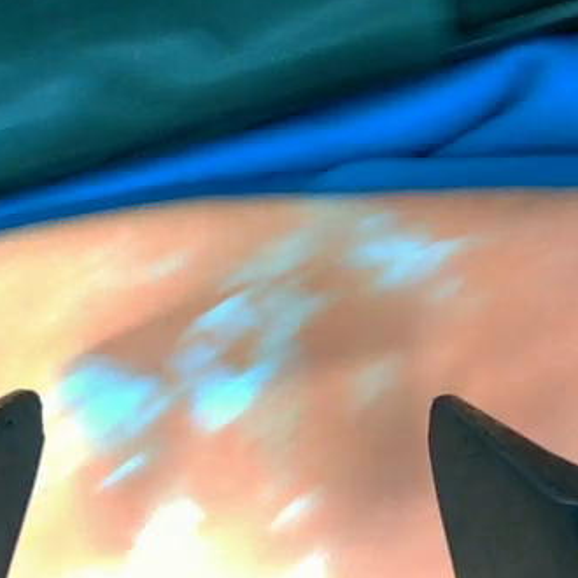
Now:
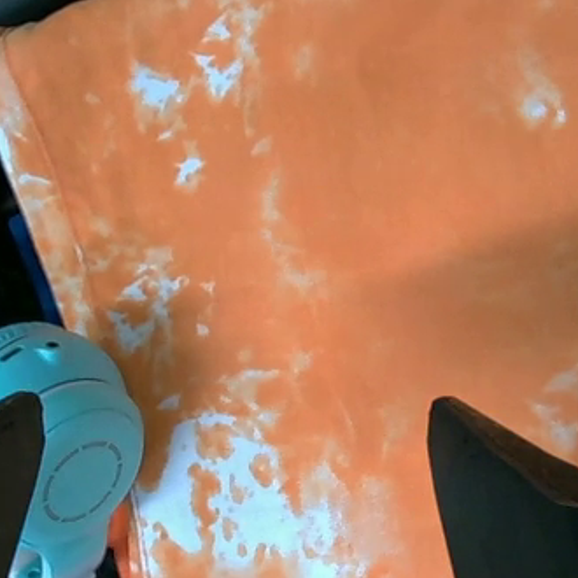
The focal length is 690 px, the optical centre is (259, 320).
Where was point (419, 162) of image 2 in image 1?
hidden
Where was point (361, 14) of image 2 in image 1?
[482, 326]
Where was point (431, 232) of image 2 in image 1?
out of view
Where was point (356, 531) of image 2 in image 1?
out of view
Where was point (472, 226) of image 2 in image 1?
out of view
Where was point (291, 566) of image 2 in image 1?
out of view
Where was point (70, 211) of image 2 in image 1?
out of view
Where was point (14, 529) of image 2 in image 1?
on the gripper
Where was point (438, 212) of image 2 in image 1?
out of view
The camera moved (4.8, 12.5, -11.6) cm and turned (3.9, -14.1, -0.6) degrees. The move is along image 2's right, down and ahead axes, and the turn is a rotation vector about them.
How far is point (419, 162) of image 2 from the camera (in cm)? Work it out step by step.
In image 1: hidden, so can't triangulate
Depth: about 25.6 cm
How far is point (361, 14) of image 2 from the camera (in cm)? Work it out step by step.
In image 1: (482, 326)
Lens distortion: small
With the camera's turn undone = (482, 326) rotated by (-3.9, 14.1, 0.6) degrees = (691, 381)
Parallax in y = 381 - 14 = 367 px
Pixels from centre = 381 - 320 = 61 px
Depth = (focal length * move down - pixels from centre * move ahead) / parallax = (690 * 12.5 - 61 * (-11.6)) / 367 = (8625 - (-707.6)) / 367 = 9332.6 / 367 = 25.4 cm
